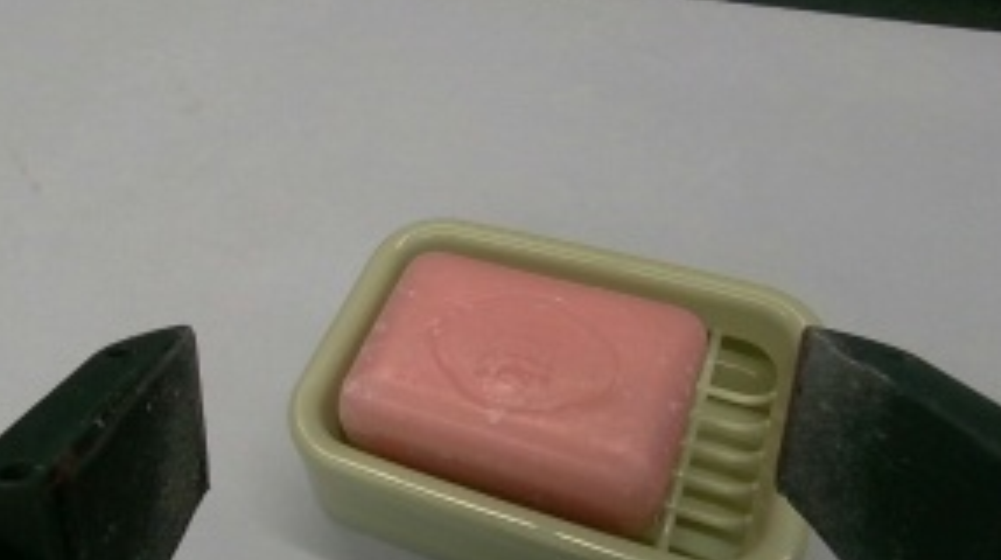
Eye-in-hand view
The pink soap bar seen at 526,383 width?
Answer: About 74 mm.
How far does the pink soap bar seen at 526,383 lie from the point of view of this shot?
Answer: About 170 mm.
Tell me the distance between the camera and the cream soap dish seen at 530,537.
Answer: About 165 mm.
